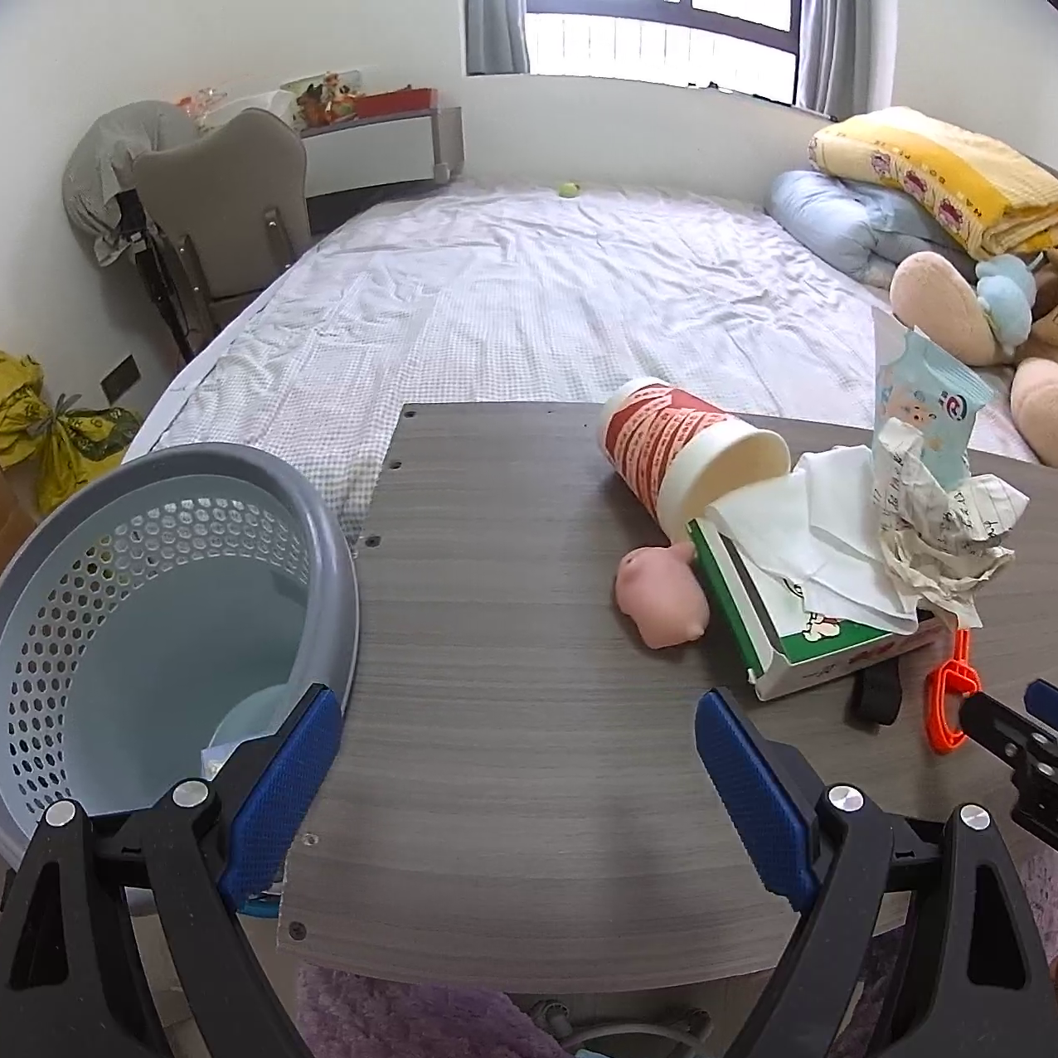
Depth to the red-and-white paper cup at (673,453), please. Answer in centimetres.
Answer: about 20.2 centimetres
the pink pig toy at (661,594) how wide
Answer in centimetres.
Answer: about 3.5 centimetres
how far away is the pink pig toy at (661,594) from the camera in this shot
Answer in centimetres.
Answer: about 19.6 centimetres
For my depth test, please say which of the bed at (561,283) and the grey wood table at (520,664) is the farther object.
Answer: the bed
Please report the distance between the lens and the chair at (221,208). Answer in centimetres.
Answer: about 81.9 centimetres
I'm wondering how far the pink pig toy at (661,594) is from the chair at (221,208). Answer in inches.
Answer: about 50.0 inches
